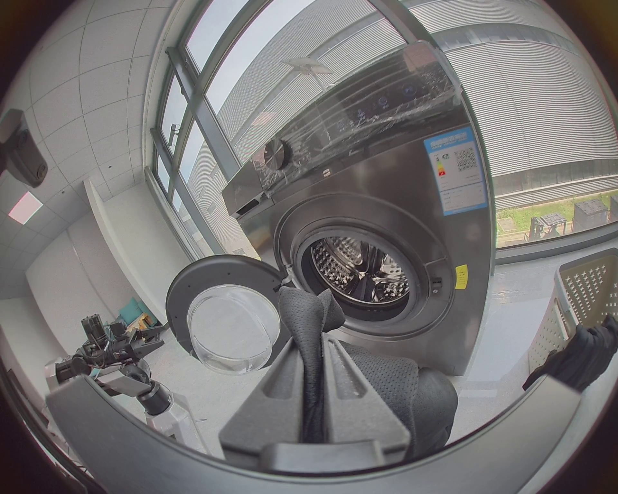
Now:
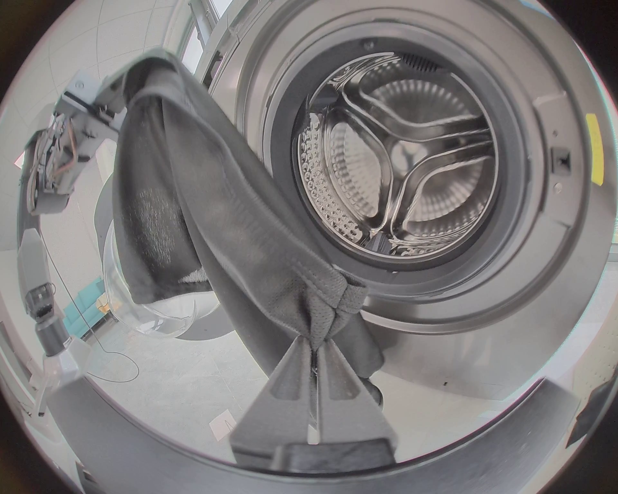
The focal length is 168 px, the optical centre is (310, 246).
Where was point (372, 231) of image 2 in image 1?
[360, 273]
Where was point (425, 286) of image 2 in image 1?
[386, 321]
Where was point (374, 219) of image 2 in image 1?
[360, 266]
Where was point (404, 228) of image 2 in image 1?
[382, 271]
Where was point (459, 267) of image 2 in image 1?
[398, 314]
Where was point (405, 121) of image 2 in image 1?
hidden
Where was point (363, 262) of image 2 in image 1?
[356, 308]
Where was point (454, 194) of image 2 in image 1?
hidden
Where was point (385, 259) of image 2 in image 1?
[368, 305]
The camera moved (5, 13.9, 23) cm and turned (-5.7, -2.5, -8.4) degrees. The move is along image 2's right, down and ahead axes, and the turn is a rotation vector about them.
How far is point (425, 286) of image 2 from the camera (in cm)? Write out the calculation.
Same point in image 1: (386, 321)
Lens distortion: too large to triangulate
Depth by eye ≈ 17.5 cm
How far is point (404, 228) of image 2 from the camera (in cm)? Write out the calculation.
Same point in image 1: (382, 271)
Lens distortion: too large to triangulate
Depth by eye ≈ 44.5 cm
